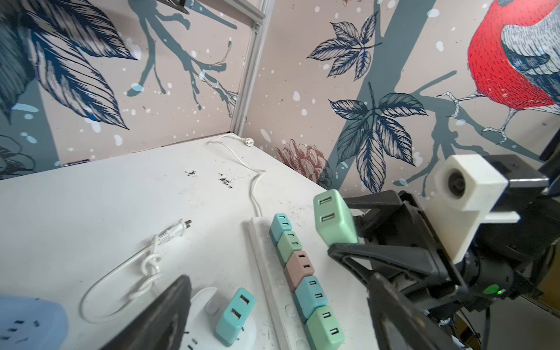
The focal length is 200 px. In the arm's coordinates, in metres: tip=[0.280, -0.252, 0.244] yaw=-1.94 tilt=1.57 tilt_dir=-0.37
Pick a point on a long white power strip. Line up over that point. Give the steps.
Long white power strip: at (266, 273)
Spot straight below the gripper: below the picture
Gap right in the picture: about 0.046 m
Gap up in the picture: about 0.166 m
Picture right, in the arm's axes = (cos(yaw), sin(yaw)) = (cos(-1.94), sin(-1.94)) = (-0.361, -0.933)
Picture up, in the arm's axes = (-sin(yaw), cos(yaw)) = (0.933, -0.361)
Move = gap right * picture right + gap up * picture up = 0.046 * (-0.361, -0.933) + 0.166 * (0.933, -0.361) = (0.138, -0.103) m
Goal = tip + move = (0.280, -0.252) + (0.138, -0.103) = (0.418, -0.355) m
Length of the move = sqrt(0.138^2 + (-0.103)^2) = 0.172 m
Lined up before moving (within 0.02 m)? 0.172 >= 0.02, so no
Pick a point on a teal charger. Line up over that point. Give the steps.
Teal charger: at (236, 312)
Spot straight below the gripper: below the picture
Gap right in the picture: about 0.002 m
Gap up in the picture: about 0.074 m
Picture right, in the arm's axes = (cos(yaw), sin(yaw)) = (cos(-1.94), sin(-1.94)) = (-0.361, -0.933)
Picture up, in the arm's axes = (-sin(yaw), cos(yaw)) = (0.933, -0.361)
Move = gap right * picture right + gap up * picture up = 0.002 * (-0.361, -0.933) + 0.074 * (0.933, -0.361) = (0.068, -0.029) m
Goal = tip + move = (0.280, -0.252) + (0.068, -0.029) = (0.348, -0.281) m
Length of the move = sqrt(0.068^2 + (-0.029)^2) = 0.074 m
Lined up before moving (within 0.02 m)? 0.074 >= 0.02, so no
